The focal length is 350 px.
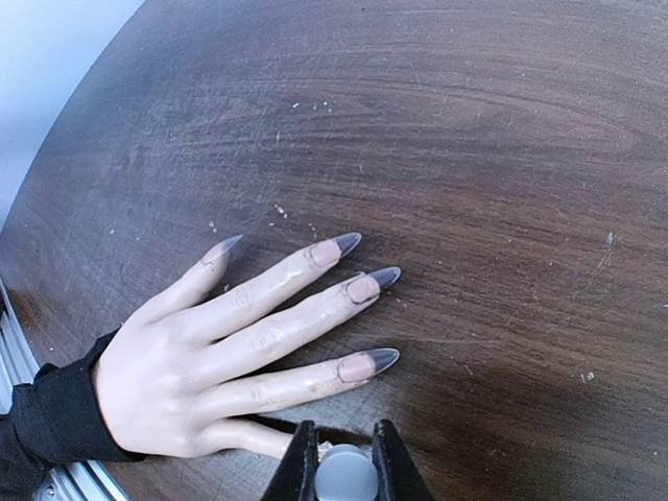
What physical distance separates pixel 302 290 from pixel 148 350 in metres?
0.079

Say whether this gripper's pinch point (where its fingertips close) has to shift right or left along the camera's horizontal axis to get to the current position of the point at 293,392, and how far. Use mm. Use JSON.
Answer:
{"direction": "left", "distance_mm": 19}

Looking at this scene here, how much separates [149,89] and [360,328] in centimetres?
35.4

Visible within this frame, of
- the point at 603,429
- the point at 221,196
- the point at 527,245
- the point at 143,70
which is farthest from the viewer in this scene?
the point at 143,70

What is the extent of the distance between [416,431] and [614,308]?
90mm

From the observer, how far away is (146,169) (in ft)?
0.857

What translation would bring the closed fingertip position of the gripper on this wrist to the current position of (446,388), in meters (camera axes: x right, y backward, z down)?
(0.039, -0.030, -0.002)

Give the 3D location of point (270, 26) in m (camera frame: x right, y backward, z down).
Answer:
(-0.061, -0.269, -0.197)

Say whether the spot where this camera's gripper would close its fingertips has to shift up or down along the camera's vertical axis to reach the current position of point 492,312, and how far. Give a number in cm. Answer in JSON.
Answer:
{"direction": "up", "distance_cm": 3.0}

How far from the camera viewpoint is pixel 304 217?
17.6 centimetres

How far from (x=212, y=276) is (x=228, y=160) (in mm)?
89

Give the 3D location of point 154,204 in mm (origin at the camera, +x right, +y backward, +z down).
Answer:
(-136, -236, -33)

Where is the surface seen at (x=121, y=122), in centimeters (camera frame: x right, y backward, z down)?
(-24.3, -32.8, -14.1)

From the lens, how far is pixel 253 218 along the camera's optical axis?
0.190 m

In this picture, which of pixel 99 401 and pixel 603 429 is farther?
pixel 99 401

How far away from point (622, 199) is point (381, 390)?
0.130 m

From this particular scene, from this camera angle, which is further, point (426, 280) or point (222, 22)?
point (222, 22)

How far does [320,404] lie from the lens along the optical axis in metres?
0.139

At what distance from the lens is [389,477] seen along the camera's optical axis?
0.062 m

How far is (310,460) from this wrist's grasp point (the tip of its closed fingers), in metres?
0.024

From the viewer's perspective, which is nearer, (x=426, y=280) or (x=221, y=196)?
(x=426, y=280)

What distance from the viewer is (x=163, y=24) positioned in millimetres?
420

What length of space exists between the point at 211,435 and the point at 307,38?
0.874 ft

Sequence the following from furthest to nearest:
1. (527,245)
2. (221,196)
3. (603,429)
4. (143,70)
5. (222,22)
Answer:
(143,70) → (222,22) → (221,196) → (527,245) → (603,429)

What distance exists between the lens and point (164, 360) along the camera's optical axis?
13.9cm

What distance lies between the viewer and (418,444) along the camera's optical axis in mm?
118

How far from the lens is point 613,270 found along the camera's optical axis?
0.110 meters
